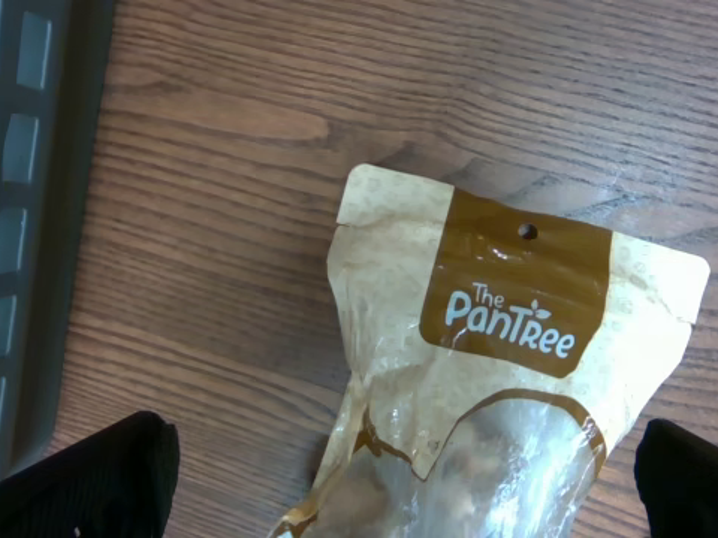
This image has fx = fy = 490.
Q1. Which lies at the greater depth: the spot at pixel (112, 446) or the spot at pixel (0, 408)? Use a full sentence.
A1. Of the spot at pixel (112, 446) and the spot at pixel (0, 408), the one with the larger depth is the spot at pixel (0, 408).

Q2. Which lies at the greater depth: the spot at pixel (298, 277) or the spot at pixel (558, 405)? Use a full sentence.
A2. Of the spot at pixel (298, 277) and the spot at pixel (558, 405), the one with the larger depth is the spot at pixel (298, 277).

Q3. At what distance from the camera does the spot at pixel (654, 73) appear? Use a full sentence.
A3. The camera depth at the spot at pixel (654, 73) is 18.9 centimeters.

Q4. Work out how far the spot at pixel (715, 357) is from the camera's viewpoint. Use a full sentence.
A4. The camera is separated from the spot at pixel (715, 357) by 19.5 centimeters.

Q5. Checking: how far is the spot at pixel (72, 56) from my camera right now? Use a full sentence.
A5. From the lens, the spot at pixel (72, 56) is about 21.5 centimeters away.

